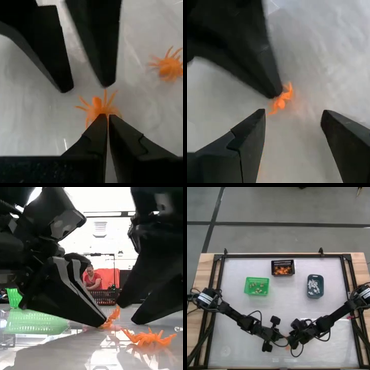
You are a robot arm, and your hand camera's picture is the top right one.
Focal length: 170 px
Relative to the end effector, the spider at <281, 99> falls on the left.
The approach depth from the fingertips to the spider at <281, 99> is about 28 mm.
